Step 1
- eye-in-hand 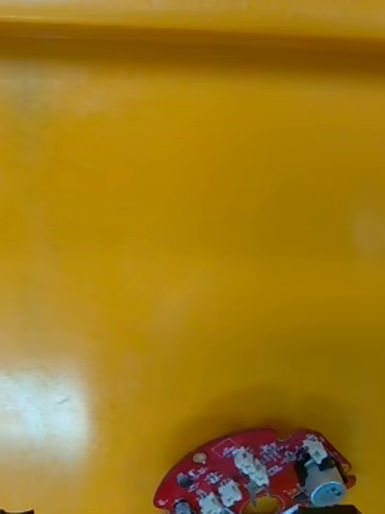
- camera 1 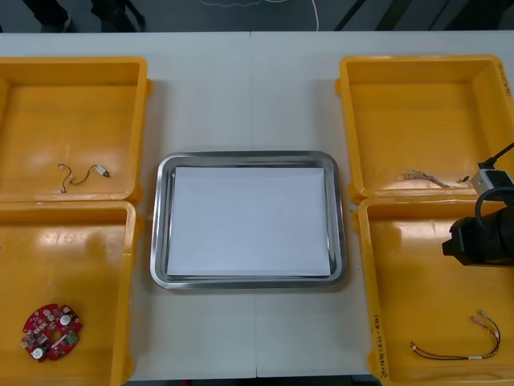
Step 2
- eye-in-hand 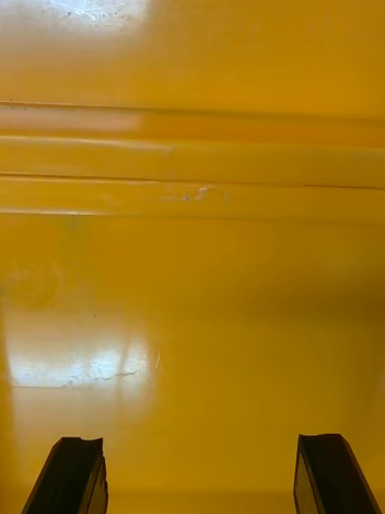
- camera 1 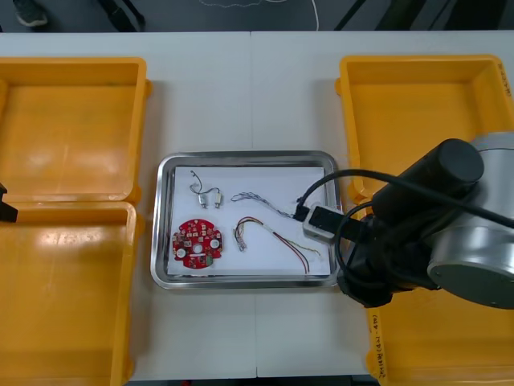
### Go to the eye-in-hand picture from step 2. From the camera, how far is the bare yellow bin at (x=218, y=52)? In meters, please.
0.201

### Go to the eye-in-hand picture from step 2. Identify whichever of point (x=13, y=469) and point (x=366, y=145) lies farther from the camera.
point (x=13, y=469)

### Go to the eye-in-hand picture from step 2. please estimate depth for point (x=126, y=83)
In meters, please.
0.207

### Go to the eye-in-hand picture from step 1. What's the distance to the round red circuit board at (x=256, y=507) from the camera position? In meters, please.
0.270

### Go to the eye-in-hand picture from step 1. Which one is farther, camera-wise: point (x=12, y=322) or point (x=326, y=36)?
point (x=12, y=322)

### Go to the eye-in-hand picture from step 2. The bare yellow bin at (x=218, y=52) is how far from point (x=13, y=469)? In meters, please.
0.303

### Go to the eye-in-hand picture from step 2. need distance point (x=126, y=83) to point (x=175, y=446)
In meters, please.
0.234

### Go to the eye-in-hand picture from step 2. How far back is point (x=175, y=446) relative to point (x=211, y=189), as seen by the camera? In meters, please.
0.138

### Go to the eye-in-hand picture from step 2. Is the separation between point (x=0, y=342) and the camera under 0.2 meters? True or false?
False.

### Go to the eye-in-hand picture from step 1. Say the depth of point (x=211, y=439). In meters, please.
0.263

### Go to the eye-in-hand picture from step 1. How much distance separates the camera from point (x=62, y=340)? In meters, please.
0.239

